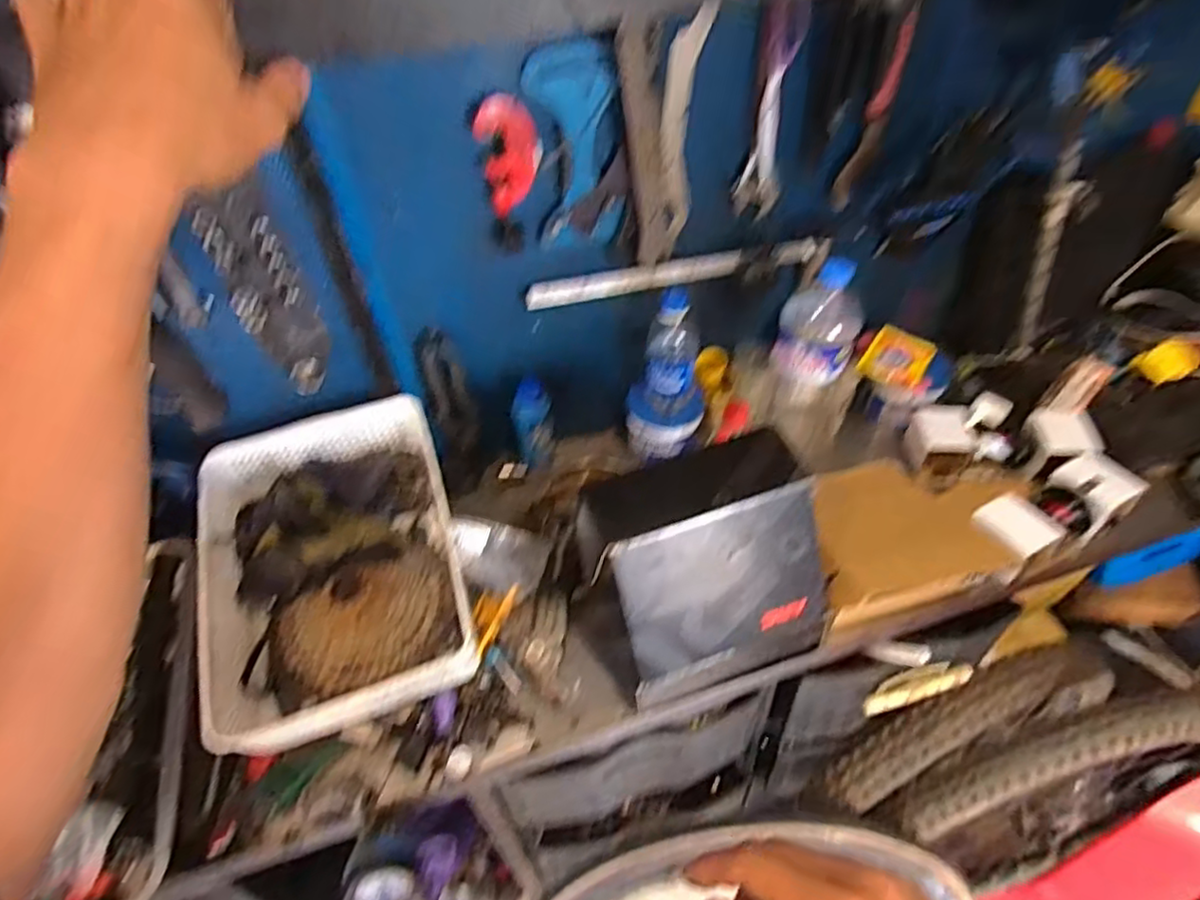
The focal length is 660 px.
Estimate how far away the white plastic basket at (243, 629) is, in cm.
71.5
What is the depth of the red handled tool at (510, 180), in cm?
67.1
